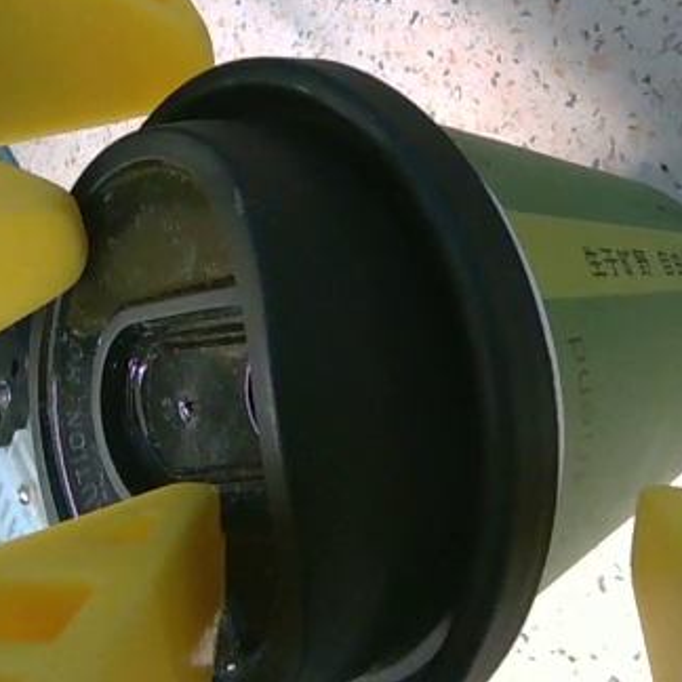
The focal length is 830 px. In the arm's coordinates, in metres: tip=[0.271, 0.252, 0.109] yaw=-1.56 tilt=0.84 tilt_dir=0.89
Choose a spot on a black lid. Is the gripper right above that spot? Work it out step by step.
Black lid: pixel (356, 342)
Going straight down, the gripper lands at: (432, 527)
Offset right in the picture ~ 0.004 m
Offset up in the picture ~ 0.023 m
Picture right, in the arm's axes = (cos(yaw), sin(yaw)) = (cos(-1.56), sin(-1.56)) = (0.011, -1.000)
Picture up, in the arm's axes = (-sin(yaw), cos(yaw)) = (1.000, 0.011)
Move = offset right * picture right + offset up * picture up = 0.004 * (0.011, -1.000) + 0.023 * (1.000, 0.011) = (0.023, -0.004) m
Target = tip + move = (0.271, 0.252) + (0.023, -0.004) = (0.294, 0.248) m
Length of the move = sqrt(0.023**2 + (-0.004)**2) = 0.023 m
Lined up (within 0.02 m)? 0.023 >= 0.02, so no
